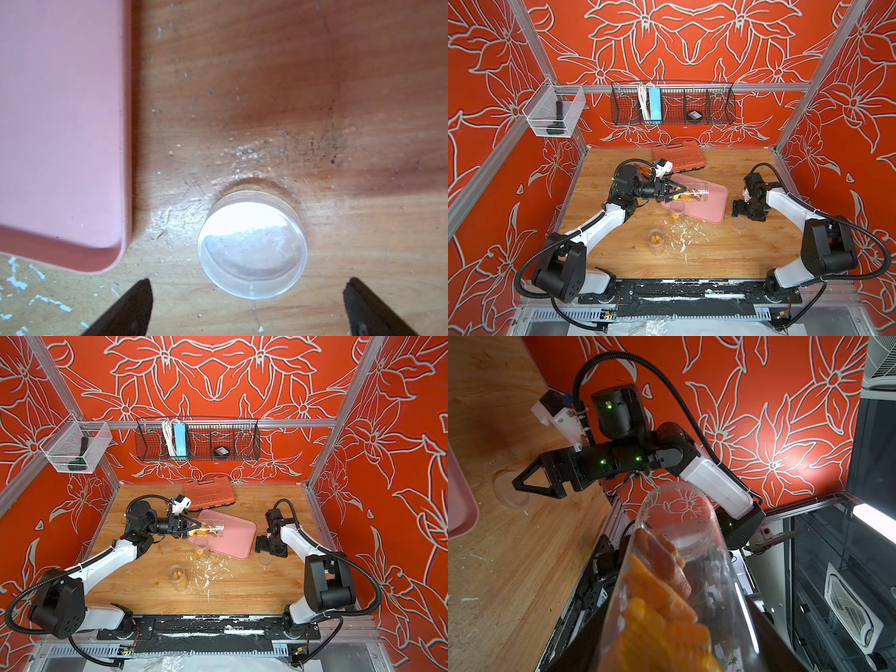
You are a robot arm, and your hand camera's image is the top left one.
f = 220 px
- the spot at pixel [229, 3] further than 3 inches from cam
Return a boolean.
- true
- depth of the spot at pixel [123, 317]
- 8.0 centimeters
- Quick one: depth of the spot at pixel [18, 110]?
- 14.0 centimeters
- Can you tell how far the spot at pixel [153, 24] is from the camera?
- 11.0 centimeters
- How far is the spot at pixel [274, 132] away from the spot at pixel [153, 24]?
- 7.7 centimeters
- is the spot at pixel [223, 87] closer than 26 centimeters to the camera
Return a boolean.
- true
